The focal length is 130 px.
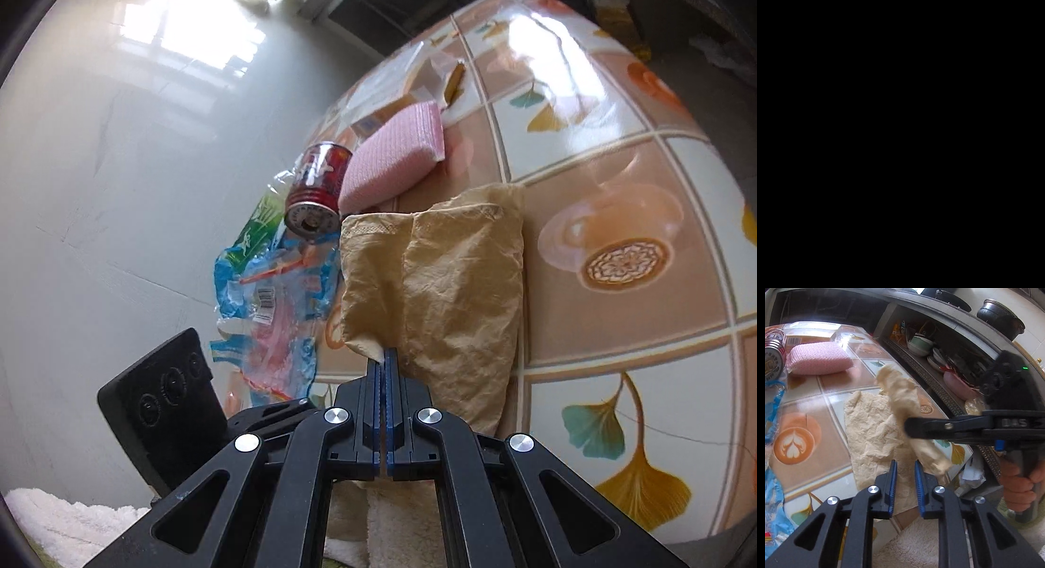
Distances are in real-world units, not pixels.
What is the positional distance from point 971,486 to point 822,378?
2.754ft

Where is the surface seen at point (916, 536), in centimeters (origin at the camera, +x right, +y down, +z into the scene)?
(1.3, 11.1, 10.3)

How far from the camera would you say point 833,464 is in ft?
0.328

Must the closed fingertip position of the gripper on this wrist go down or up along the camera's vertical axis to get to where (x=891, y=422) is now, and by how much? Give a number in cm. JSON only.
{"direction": "up", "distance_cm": 4.5}

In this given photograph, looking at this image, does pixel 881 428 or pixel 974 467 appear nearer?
pixel 881 428

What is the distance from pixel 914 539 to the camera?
0.099 metres

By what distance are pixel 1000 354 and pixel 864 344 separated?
316mm

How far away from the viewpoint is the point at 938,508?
0.203ft

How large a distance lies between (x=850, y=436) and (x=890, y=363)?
219mm

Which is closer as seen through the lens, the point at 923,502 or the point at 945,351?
the point at 923,502

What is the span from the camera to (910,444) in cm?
12.9

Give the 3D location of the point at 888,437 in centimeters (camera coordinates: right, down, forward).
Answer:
(-1.5, 0.9, 12.5)

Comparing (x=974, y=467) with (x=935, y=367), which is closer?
(x=974, y=467)

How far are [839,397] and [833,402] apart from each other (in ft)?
0.042

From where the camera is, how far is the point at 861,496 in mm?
66

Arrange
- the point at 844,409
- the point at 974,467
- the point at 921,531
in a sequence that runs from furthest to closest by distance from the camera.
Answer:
the point at 974,467
the point at 844,409
the point at 921,531

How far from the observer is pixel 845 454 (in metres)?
0.112

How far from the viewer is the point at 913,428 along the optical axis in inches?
4.59

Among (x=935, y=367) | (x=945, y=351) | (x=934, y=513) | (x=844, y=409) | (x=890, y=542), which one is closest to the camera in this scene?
(x=934, y=513)

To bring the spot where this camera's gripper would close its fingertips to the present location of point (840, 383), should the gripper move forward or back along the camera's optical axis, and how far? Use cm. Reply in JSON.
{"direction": "forward", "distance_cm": 3.5}

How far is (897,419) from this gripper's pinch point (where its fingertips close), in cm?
5.0

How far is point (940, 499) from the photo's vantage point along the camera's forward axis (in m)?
0.066

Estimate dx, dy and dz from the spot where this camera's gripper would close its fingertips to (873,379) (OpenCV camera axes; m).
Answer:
(-0.050, -0.119, 0.075)

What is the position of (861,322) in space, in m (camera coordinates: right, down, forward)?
(-0.447, -1.112, 1.015)

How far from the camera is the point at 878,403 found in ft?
0.489

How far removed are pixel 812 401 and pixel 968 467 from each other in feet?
2.601
